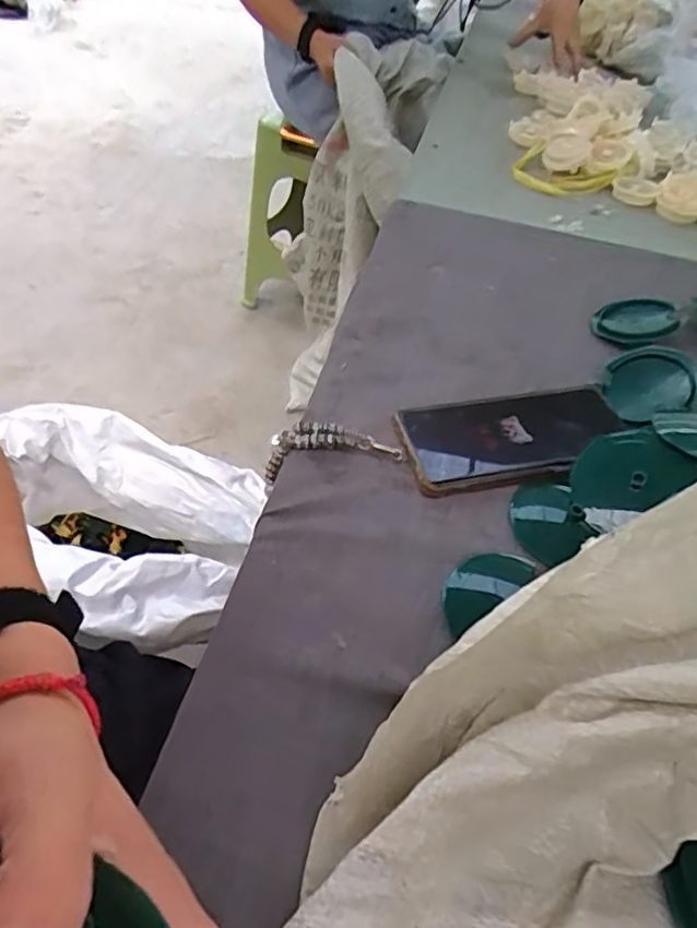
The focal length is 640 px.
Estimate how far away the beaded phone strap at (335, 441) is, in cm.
43.4
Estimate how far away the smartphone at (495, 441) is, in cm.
44.4
